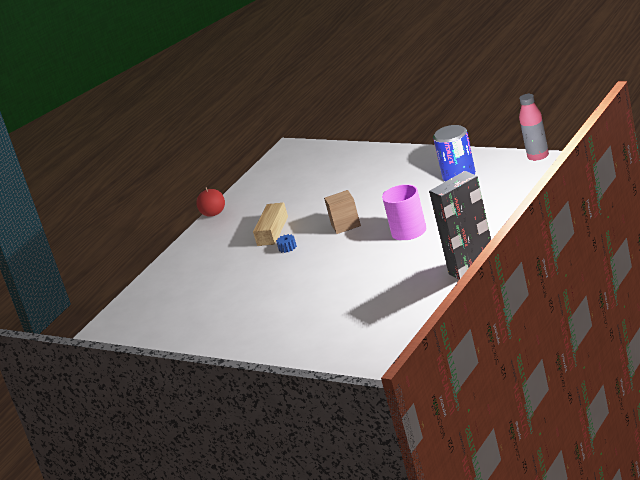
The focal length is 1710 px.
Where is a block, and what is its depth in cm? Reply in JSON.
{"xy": [270, 224], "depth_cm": 365.8}
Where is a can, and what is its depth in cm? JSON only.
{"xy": [453, 151], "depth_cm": 365.4}
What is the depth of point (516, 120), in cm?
578.2
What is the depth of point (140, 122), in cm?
652.5
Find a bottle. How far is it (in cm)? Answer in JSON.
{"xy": [532, 129], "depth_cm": 366.5}
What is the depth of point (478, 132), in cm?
577.2
